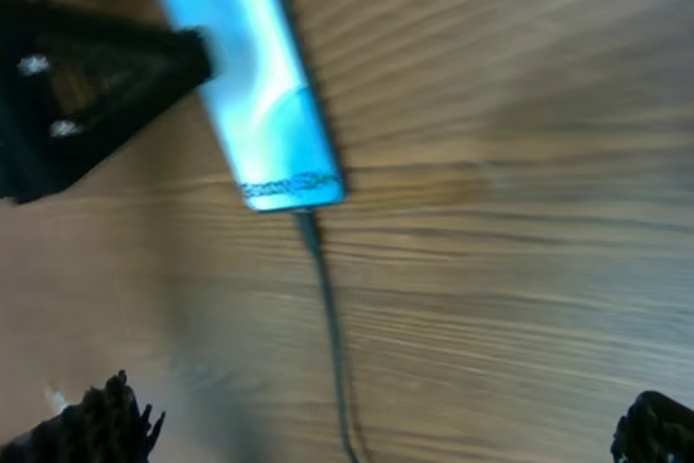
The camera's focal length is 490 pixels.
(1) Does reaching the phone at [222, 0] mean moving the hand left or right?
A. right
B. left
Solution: B. left
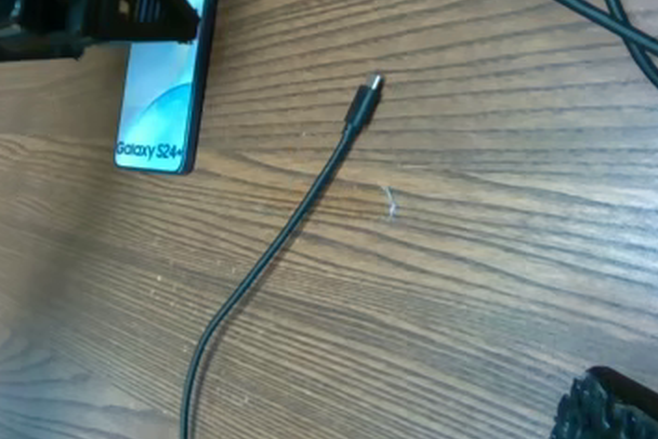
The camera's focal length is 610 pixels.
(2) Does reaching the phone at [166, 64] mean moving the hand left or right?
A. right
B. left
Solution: B. left
